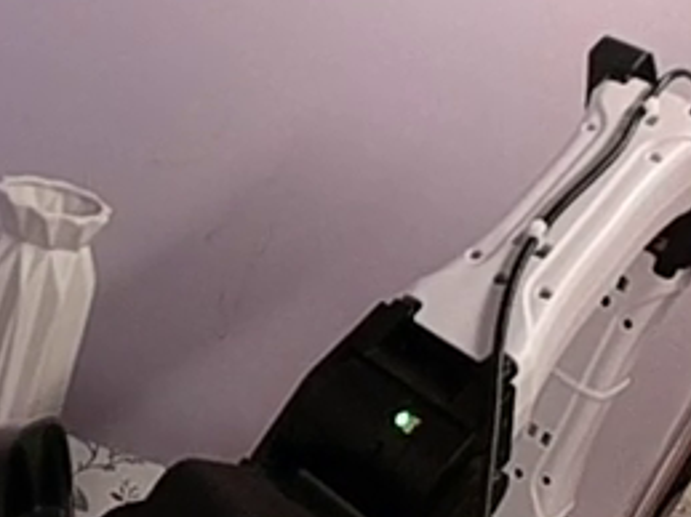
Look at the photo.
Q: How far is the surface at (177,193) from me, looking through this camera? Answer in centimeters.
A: 71.7 centimeters
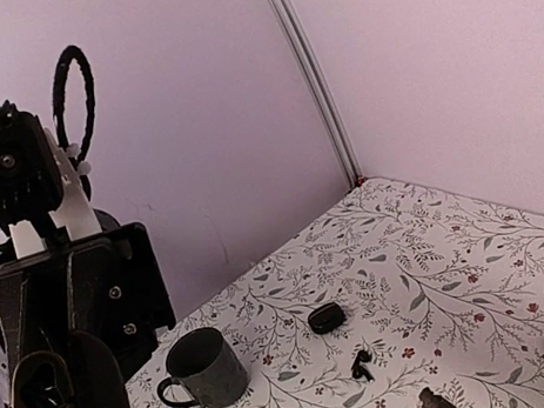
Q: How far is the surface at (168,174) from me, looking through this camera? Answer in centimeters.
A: 74.4 centimeters
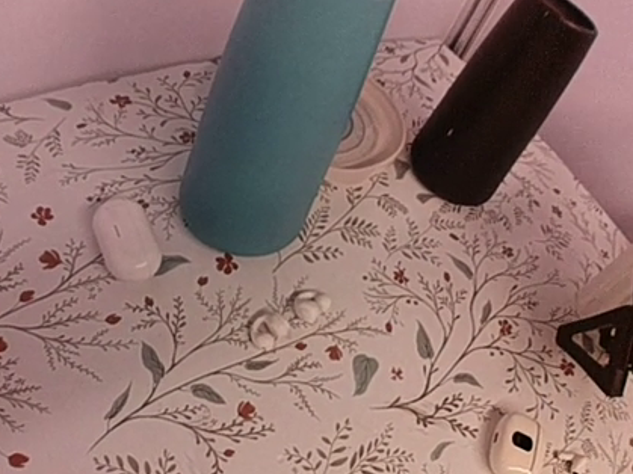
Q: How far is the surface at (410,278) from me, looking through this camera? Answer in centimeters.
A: 41.8 centimeters
